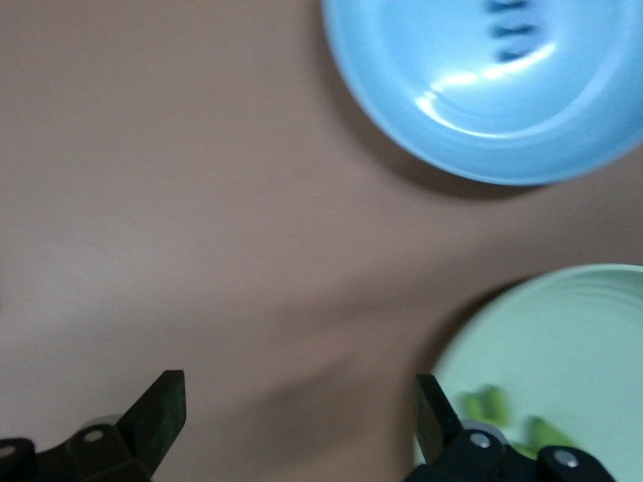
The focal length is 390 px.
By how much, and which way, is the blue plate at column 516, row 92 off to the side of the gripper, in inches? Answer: 4.7 in right
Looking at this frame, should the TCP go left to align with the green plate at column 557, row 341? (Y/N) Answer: N
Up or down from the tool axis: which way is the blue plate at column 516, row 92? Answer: up
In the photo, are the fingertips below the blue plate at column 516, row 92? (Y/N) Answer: Y
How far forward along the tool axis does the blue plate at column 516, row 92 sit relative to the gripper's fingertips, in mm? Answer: 70 mm
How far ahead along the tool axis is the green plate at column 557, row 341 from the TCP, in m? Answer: 0.064 m
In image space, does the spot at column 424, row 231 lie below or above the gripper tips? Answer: above
